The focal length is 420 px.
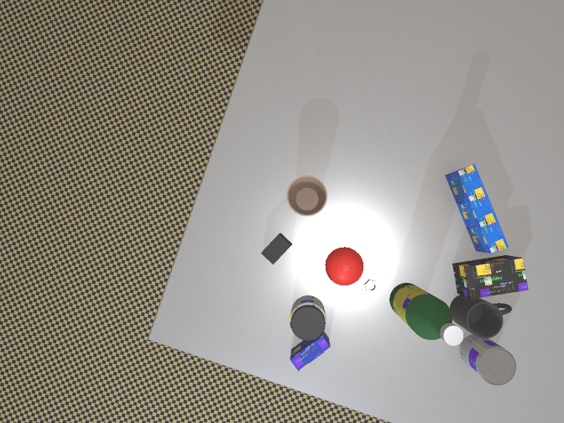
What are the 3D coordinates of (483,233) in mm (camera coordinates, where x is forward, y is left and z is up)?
(838, -412, -45)

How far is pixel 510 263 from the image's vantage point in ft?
2.75

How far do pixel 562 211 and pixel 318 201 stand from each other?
21.48 inches

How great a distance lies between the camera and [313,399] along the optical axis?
1838mm

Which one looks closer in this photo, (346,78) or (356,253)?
(356,253)

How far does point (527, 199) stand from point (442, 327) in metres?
0.46

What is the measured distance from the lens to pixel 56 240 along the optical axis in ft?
6.33

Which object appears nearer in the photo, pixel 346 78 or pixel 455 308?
pixel 455 308

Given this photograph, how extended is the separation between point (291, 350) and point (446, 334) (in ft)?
1.29

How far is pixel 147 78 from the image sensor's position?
192.8cm

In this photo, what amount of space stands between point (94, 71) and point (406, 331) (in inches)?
69.55

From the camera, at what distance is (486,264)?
841mm

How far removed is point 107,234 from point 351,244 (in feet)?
4.45

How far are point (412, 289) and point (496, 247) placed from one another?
0.639ft

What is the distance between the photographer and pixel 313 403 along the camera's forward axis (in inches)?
72.34

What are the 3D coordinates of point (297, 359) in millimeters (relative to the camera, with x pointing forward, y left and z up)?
(861, -33, -304)

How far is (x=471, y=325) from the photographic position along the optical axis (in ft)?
2.98

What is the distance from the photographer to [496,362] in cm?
80.0

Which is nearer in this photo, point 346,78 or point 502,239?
point 502,239

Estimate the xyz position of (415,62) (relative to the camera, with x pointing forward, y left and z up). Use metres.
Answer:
(0.937, -0.302, 0.338)

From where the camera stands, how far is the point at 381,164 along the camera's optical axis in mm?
935
